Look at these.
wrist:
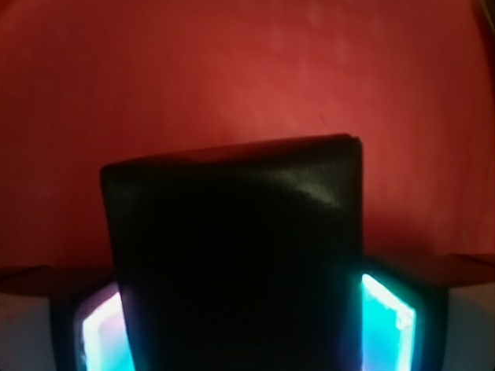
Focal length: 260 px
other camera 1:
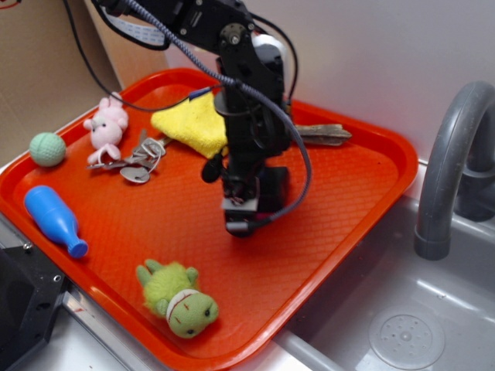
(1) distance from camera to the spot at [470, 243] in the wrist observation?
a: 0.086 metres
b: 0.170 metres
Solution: a: 0.086 metres
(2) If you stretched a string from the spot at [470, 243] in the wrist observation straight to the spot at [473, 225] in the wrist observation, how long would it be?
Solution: 0.006 metres
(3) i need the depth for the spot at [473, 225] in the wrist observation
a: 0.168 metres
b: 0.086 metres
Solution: b: 0.086 metres
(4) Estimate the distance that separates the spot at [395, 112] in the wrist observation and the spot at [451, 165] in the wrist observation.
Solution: 0.027 metres
